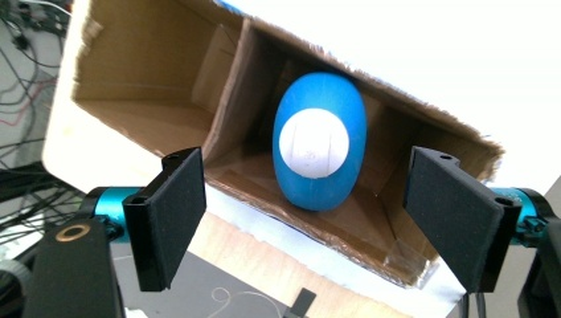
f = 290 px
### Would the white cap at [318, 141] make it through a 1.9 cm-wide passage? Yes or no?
No.

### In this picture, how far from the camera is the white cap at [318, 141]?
~13.0 cm.

